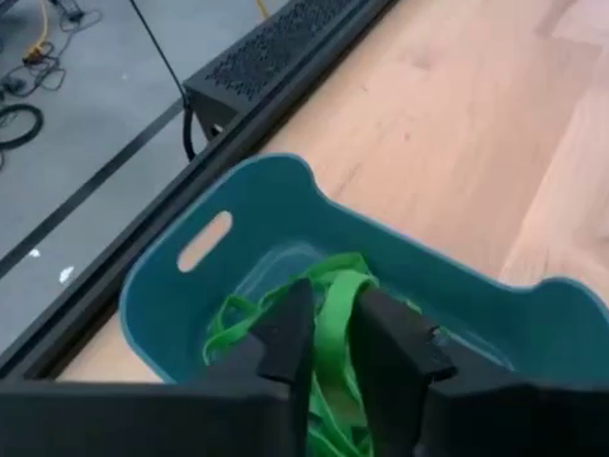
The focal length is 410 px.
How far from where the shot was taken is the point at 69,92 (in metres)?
1.83

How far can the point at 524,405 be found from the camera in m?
0.04

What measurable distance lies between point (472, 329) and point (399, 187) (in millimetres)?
91

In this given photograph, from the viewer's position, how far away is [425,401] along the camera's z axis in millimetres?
60

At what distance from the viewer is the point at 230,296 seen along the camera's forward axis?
0.19 m

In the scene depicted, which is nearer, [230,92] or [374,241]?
[374,241]

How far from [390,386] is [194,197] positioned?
7.07 inches

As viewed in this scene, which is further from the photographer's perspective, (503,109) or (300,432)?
(503,109)

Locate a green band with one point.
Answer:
(335, 333)

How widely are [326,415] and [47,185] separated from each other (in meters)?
1.68

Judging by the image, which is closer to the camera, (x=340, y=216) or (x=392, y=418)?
(x=392, y=418)

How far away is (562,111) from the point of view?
25.2 centimetres

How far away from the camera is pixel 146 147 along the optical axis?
60.87 inches

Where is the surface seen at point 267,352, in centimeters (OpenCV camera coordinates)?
(-0.6, 2.0, 6.6)

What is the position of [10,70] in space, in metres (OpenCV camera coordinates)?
(-1.481, -0.796, 2.012)

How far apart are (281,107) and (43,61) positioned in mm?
2320

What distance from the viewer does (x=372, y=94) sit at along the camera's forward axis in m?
0.28

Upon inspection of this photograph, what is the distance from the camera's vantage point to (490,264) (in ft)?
0.66
